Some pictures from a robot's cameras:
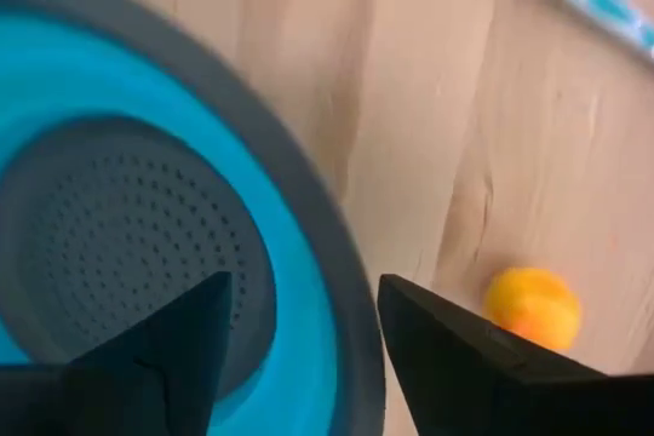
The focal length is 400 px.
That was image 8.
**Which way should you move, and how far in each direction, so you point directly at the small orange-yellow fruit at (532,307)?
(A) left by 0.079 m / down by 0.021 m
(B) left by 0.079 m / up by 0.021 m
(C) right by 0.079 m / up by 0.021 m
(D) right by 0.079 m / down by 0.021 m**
(D)

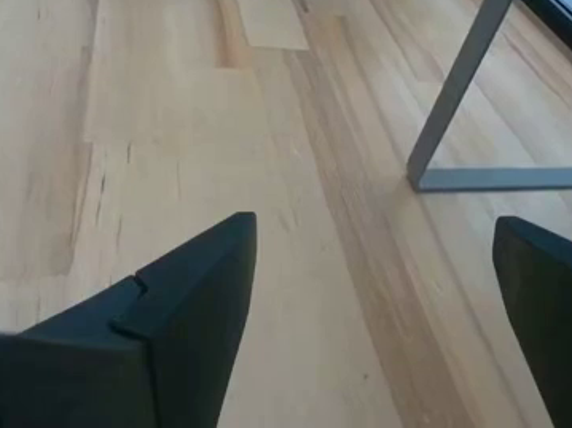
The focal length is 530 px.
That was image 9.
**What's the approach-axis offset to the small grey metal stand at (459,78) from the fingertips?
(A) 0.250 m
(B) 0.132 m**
(B)

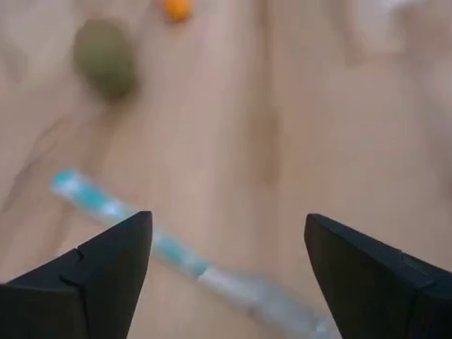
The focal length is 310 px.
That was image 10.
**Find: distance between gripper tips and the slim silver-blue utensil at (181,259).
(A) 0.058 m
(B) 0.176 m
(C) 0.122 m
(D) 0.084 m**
(D)

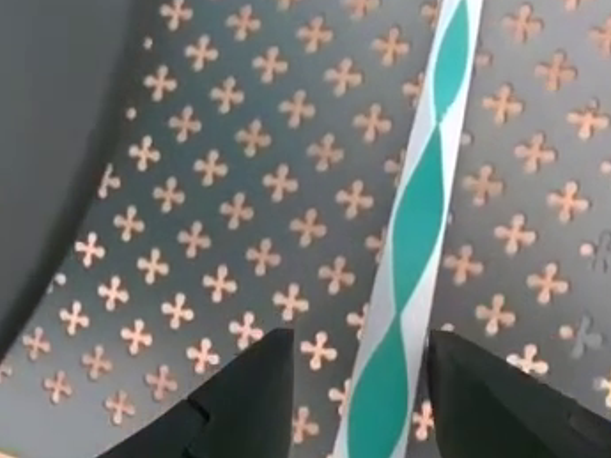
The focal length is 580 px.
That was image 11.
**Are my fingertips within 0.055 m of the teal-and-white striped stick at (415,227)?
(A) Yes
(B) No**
(A)

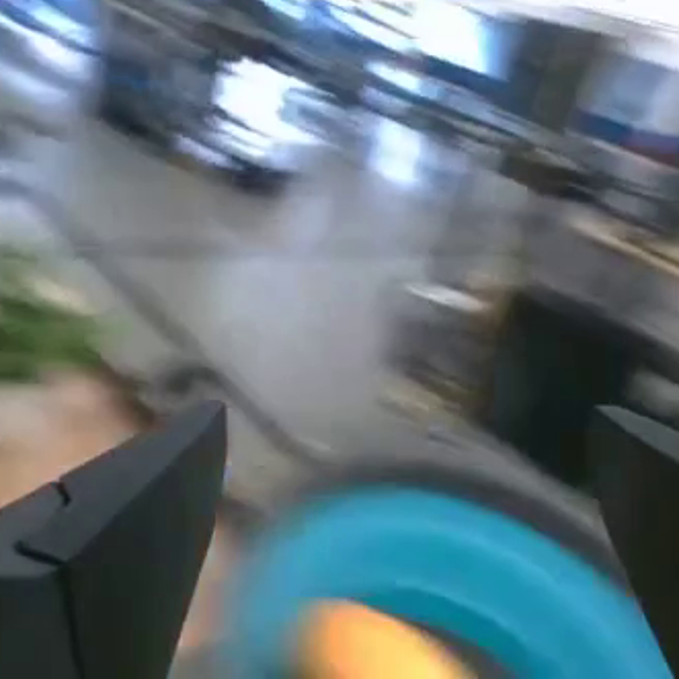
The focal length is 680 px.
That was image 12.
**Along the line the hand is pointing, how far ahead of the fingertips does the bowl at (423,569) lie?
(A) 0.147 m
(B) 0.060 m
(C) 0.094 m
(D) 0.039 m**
(A)

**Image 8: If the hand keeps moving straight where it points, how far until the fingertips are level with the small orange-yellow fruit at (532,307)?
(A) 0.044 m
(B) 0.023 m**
(B)

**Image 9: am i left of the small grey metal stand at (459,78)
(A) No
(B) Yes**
(B)

